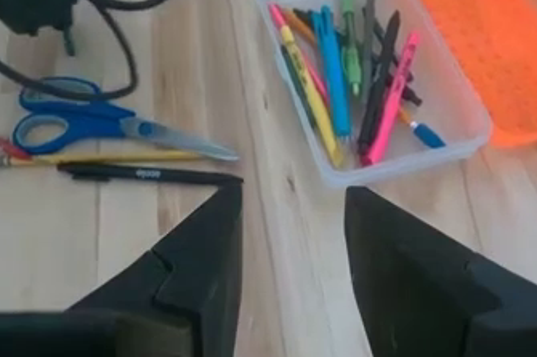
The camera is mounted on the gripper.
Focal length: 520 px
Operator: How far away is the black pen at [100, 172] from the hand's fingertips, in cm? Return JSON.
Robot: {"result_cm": 31.8}
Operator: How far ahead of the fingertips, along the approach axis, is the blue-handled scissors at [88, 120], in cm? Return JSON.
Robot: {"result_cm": 30.0}
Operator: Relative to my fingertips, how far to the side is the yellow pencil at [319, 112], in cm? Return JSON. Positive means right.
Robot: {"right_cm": 4.7}
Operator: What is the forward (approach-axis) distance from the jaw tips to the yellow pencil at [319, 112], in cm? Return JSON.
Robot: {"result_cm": 29.1}
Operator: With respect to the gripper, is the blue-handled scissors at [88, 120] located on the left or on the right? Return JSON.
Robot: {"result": "left"}
